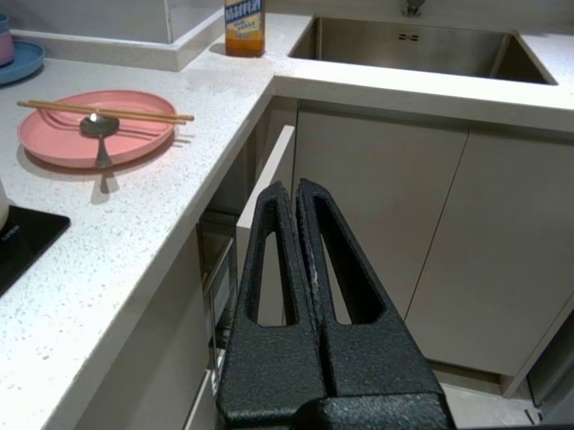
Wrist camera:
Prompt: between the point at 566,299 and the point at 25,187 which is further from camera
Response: The point at 566,299.

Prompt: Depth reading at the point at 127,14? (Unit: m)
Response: Approx. 0.738 m.

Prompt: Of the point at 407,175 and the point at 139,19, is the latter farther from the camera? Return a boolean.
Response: False

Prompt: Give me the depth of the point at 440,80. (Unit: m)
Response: Approx. 0.801 m.

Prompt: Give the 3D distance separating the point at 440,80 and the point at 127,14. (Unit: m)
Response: Approx. 0.564 m.

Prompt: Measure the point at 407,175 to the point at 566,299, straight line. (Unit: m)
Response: Approx. 0.462 m.

